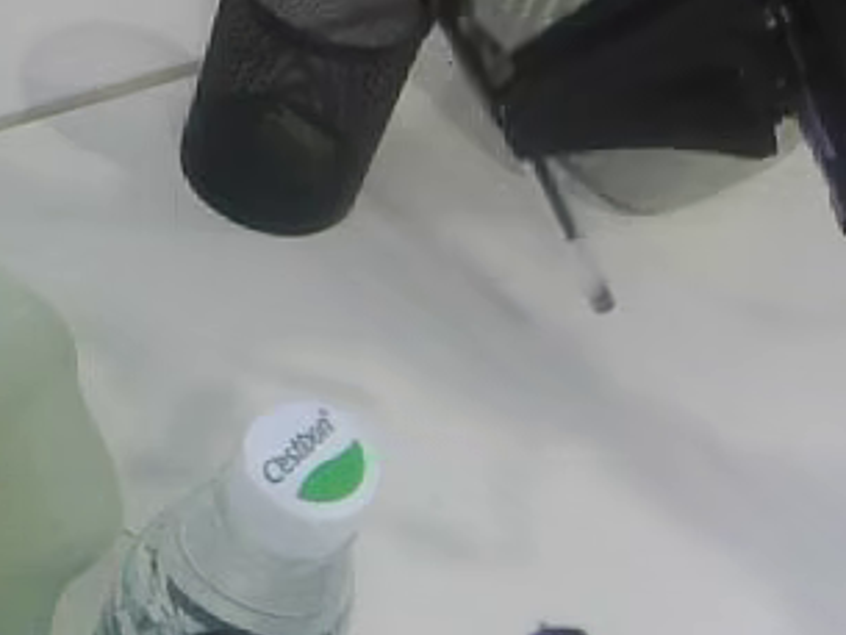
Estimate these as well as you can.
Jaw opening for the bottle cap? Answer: about 2.9 centimeters
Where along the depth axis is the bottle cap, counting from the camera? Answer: about 28.2 centimeters
